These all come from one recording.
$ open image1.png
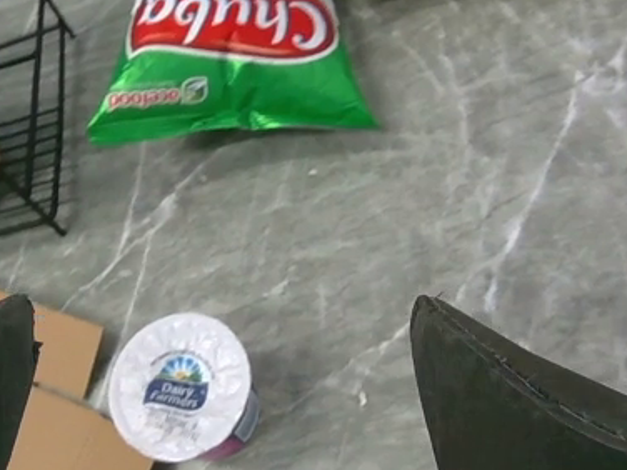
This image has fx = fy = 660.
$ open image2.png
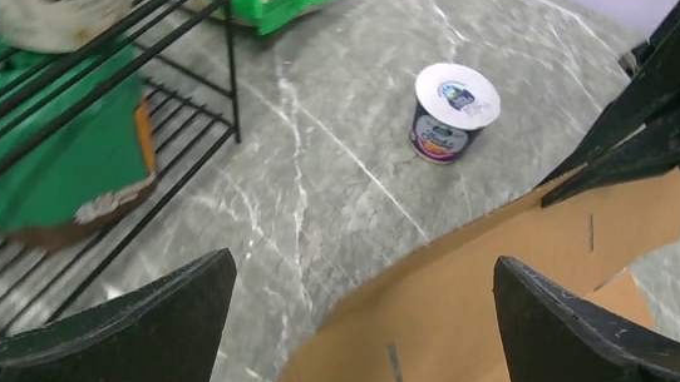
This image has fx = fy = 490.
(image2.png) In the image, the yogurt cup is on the right.
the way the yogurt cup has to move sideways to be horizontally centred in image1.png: right.
